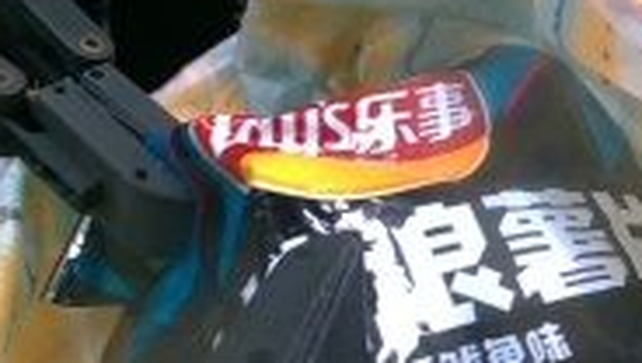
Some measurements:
1. Distance of the spot at 232,347 from the lens, in metres? Format: JSON
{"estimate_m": 0.070}
2. Is it the case that the spot at 47,61 is closer to the camera than the spot at 434,263? Format: JSON
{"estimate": false}
3. How far from the camera would you say the spot at 249,50 is, in metres? Format: JSON
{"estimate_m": 0.244}
